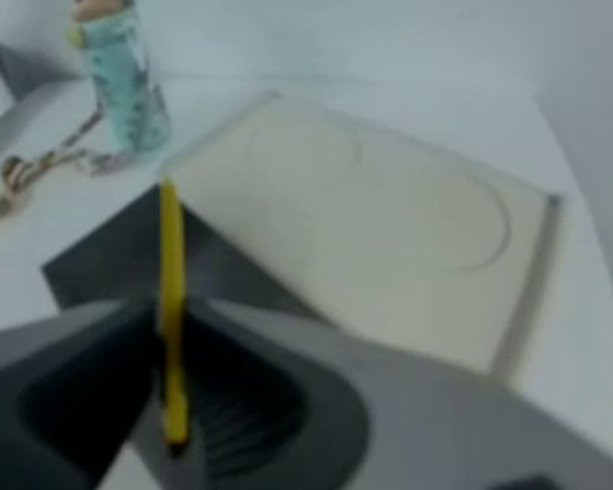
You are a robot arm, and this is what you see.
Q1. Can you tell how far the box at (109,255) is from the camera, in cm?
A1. It's 19.0 cm away.

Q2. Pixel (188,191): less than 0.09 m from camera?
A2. no

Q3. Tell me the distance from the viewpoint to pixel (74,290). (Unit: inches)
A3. 6.8 in.

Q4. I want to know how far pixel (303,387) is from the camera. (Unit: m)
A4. I'd say 0.080 m.

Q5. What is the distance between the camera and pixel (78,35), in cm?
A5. 21.0 cm from the camera.

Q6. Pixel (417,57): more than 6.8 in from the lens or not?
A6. yes

